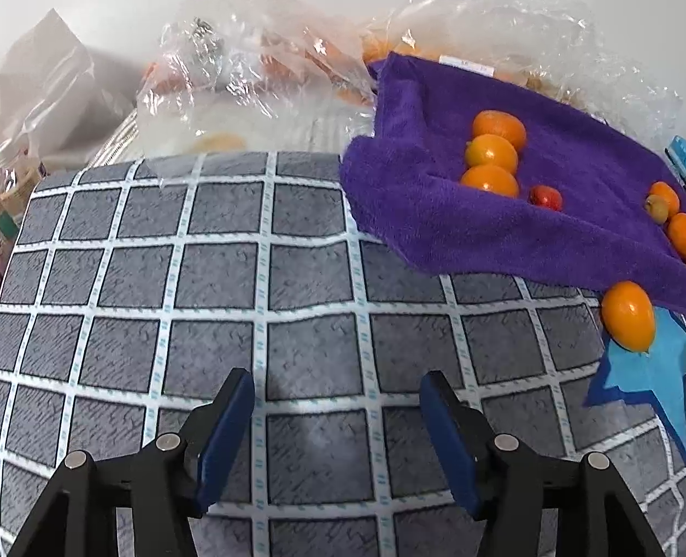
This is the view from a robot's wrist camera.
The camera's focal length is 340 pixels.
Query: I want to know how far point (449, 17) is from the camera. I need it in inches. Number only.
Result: 10.5
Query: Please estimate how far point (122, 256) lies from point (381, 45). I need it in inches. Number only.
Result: 12.0
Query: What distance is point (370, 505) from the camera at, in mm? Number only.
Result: 92
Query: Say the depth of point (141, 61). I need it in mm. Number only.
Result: 335
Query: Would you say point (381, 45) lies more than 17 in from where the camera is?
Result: no
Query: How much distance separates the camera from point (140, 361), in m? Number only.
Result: 0.115
